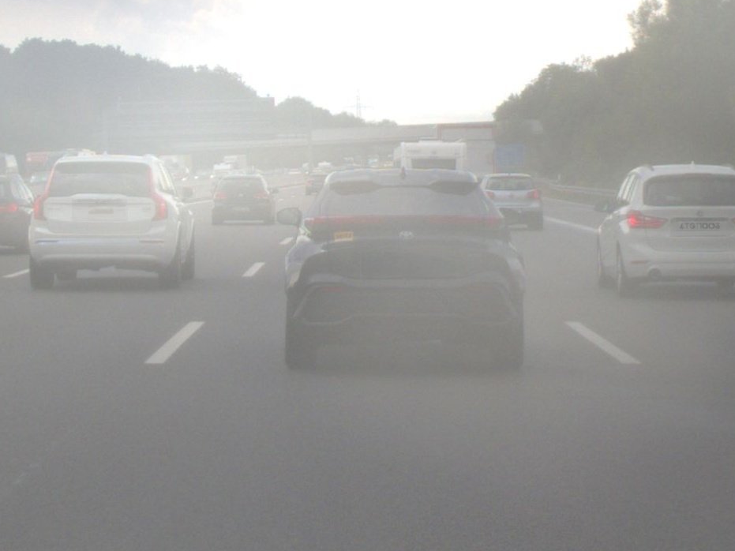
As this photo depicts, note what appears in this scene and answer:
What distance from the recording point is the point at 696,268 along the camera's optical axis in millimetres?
31093

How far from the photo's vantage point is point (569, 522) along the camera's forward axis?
11.4 metres

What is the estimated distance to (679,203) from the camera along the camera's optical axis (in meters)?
31.2

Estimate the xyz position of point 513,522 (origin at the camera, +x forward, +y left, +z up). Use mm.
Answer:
(11708, -629, -1057)

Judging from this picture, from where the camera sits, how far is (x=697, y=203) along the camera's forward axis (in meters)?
31.1

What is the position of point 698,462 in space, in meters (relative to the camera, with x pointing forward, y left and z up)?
(13.78, -1.68, -0.94)

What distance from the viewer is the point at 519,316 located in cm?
1880

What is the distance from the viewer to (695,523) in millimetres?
11581

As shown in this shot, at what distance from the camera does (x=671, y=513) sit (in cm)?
1189

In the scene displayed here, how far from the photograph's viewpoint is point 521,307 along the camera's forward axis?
18812 millimetres

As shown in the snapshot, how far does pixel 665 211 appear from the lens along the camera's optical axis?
31.2 meters

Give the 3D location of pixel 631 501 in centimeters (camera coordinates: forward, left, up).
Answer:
(1229, -119, -102)
